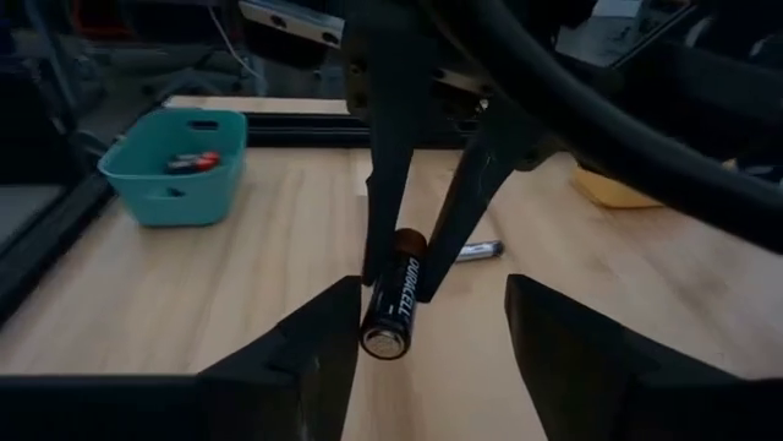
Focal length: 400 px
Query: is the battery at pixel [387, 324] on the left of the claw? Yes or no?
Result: yes
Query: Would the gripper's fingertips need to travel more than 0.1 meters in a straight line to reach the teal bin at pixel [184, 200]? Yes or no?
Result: yes
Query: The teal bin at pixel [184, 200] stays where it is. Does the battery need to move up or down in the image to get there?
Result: up
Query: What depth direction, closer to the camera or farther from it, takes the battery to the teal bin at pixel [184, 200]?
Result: farther
